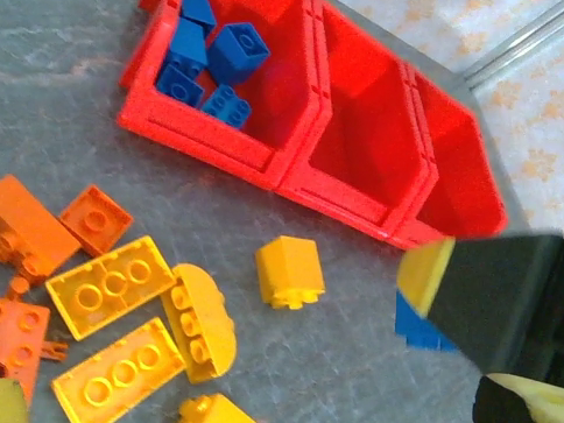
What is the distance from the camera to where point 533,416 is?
7.6 cm

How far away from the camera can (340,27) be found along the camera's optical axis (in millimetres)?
416

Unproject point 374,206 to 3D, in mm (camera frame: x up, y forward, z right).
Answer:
(3, 382, 75)

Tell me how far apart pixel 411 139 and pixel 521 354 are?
0.26m

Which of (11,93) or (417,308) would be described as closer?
(417,308)

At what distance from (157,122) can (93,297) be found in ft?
0.38

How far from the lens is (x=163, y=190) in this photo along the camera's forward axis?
0.998 ft

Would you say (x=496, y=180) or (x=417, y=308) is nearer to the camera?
(x=417, y=308)

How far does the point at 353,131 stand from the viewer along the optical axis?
469 millimetres

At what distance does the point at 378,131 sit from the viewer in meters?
0.44

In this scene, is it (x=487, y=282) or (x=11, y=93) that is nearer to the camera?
(x=487, y=282)

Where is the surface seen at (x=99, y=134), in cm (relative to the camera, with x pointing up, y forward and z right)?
(5.0, 29.0, -11.8)

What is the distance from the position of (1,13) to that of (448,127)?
1.420 feet

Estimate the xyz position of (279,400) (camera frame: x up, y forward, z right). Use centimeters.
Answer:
(-12.1, 29.0, -0.2)

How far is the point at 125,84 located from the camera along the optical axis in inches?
12.35

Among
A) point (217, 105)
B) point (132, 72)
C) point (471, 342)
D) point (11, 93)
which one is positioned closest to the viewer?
point (471, 342)

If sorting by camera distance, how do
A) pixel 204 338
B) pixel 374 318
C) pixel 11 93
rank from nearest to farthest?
pixel 204 338
pixel 11 93
pixel 374 318

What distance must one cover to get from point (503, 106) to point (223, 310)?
74.8cm

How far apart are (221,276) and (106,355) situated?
0.323 ft

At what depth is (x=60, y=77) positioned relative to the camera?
0.29 m

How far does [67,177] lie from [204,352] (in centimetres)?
13.0

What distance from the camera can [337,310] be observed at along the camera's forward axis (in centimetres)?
36.2

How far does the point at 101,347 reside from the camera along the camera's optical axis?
0.23 meters
